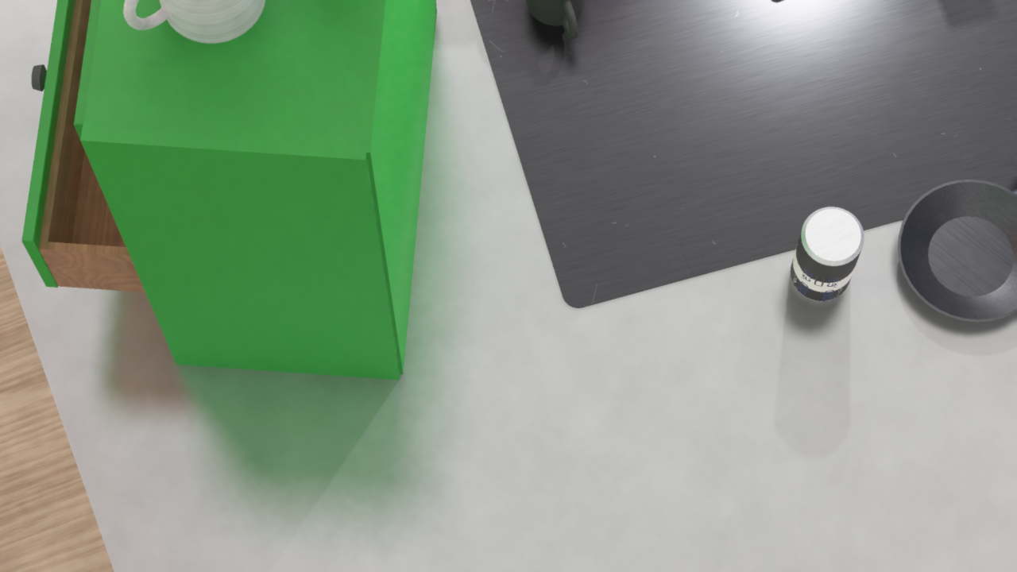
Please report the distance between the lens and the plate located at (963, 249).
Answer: 2.76 m
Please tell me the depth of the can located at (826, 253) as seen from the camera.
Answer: 2.64 m
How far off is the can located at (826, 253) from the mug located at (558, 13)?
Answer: 0.43 m
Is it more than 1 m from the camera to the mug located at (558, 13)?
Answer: Yes
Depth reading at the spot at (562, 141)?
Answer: 2.81 m
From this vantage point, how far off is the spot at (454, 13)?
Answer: 2.87 m
